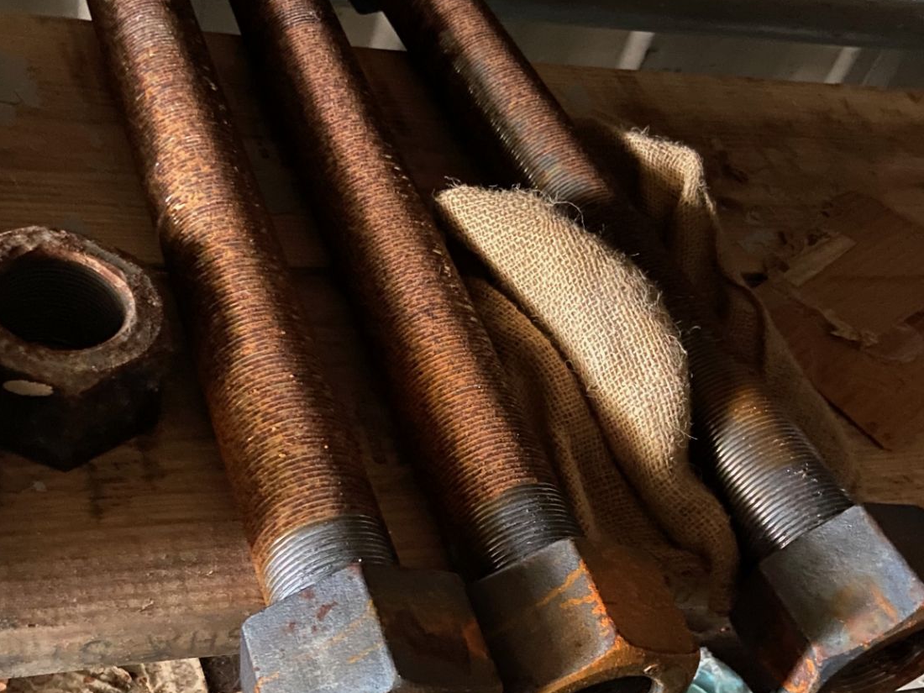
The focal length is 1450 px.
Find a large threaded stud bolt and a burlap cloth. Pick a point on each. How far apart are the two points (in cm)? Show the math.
Large threaded stud bolt: at (252, 354), depth ≈ 62.2 cm
Burlap cloth: at (626, 352), depth ≈ 67.7 cm
Difference in the image plane ≈ 16.9 cm
Depth difference = 67.7 - 62.2 = 5.5 cm
Distance = √(difference in the image plane² + depth difference²) = √(16.9² + 5.5²) = 17.8 cm
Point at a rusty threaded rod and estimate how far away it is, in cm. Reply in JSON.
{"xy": [221, 249], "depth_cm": 64.6}
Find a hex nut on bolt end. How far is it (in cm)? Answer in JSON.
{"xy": [366, 681], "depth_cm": 53.2}
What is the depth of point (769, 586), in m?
0.641
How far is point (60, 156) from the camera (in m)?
0.742
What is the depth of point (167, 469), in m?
0.638
